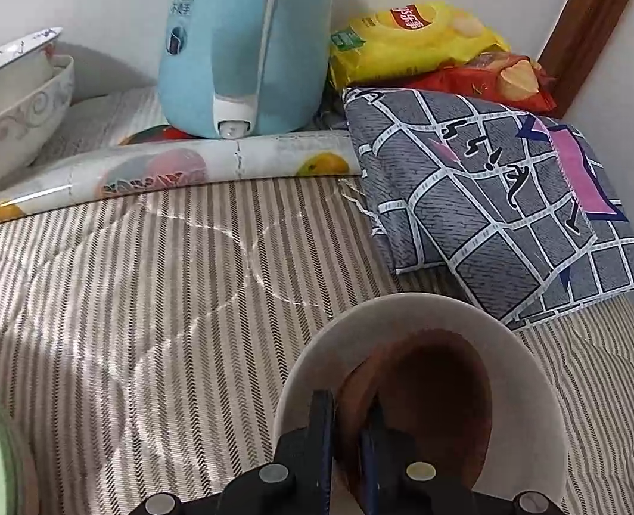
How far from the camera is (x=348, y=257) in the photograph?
0.232 metres

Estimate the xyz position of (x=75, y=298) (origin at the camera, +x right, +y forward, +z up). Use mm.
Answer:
(-144, 184, -19)

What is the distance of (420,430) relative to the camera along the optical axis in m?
0.121

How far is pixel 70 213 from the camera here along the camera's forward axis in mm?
221

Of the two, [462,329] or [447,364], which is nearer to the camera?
[447,364]

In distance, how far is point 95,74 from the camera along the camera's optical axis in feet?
1.045

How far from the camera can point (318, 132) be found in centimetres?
26.5

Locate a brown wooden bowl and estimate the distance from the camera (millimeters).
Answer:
(433, 407), 122 millimeters

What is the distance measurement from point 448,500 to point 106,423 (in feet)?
0.527

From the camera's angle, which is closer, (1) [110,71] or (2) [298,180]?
(2) [298,180]

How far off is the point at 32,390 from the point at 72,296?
61mm

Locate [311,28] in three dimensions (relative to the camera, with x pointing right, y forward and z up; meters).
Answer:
(-0.007, 0.238, 0.174)

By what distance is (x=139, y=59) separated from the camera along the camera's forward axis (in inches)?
12.83

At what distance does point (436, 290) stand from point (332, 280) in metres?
0.069

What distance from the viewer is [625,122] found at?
1.092 feet

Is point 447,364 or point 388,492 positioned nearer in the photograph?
point 388,492

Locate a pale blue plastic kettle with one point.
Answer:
(248, 19)

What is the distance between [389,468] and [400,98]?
230 mm

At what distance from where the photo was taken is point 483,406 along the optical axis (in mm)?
118
